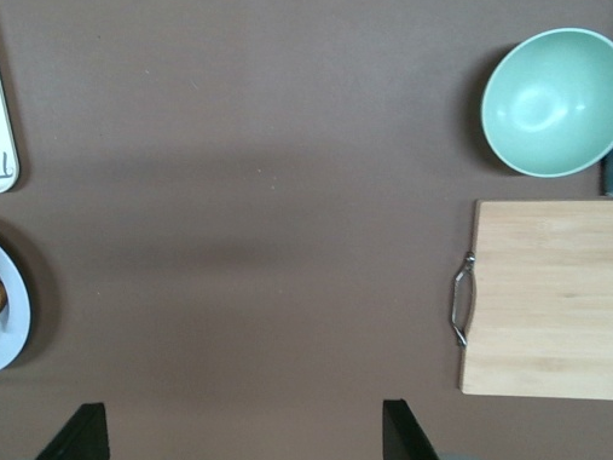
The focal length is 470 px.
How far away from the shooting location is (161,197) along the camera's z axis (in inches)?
21.21

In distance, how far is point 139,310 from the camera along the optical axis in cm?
57.6

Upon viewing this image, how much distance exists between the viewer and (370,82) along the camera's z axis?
0.500 m

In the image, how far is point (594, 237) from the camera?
20.45 inches

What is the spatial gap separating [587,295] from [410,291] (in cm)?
19.1

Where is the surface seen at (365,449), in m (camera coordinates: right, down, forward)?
(0.077, 0.287, 0.609)

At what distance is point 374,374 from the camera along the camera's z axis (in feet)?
1.911

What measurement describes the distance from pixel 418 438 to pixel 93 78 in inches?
20.44

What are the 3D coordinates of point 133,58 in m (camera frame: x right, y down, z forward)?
(-0.189, -0.187, 0.501)

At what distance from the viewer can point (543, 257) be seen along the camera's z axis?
526mm

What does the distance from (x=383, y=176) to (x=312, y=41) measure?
0.161 meters

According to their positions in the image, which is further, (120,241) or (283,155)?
(120,241)

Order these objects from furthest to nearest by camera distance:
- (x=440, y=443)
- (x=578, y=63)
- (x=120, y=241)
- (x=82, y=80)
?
(x=440, y=443) > (x=120, y=241) > (x=82, y=80) > (x=578, y=63)

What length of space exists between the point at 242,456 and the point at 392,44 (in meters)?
0.545

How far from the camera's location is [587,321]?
54.2 cm

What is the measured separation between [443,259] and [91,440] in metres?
0.467

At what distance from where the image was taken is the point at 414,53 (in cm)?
49.1

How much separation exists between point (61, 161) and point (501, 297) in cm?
53.2

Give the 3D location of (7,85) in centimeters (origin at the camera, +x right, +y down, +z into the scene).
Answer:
(-34.2, -16.6, 51.4)

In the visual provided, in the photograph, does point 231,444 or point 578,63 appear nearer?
point 578,63

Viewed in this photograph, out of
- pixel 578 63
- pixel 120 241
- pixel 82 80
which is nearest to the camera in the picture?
pixel 578 63

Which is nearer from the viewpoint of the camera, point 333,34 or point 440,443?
point 333,34

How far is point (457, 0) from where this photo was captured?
0.477 metres
